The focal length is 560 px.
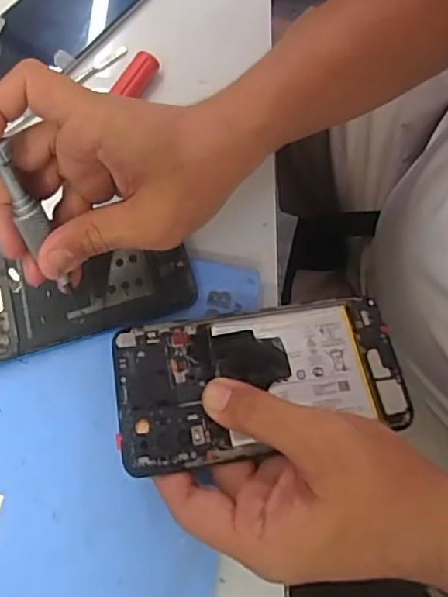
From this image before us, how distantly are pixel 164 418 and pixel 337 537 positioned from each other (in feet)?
0.310

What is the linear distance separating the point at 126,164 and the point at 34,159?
2.09 inches

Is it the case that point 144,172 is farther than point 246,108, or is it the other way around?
point 246,108

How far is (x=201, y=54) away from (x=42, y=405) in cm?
25.4

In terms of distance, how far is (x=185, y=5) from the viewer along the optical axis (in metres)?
0.386

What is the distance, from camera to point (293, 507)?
28.6cm

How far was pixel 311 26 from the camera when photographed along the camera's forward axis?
330mm

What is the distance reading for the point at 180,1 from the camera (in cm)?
38.5

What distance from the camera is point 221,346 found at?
32.9cm

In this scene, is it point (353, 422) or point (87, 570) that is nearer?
point (353, 422)

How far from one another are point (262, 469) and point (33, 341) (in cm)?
14.6

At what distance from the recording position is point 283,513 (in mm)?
287

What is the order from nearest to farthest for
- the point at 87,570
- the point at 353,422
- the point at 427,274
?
the point at 353,422, the point at 87,570, the point at 427,274

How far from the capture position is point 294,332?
34.2cm

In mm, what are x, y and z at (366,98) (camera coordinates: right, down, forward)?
(95, -134, 361)

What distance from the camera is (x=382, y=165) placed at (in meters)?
0.547

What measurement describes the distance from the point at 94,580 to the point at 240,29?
349mm

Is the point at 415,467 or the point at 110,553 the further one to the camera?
the point at 110,553

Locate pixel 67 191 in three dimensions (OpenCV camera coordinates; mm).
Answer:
(-88, -61, 306)

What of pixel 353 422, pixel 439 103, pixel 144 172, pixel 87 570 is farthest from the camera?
pixel 439 103

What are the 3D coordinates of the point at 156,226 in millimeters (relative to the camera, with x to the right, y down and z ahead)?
(-33, -37, 272)

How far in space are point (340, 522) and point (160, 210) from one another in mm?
156

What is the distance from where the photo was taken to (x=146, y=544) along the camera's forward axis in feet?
1.099
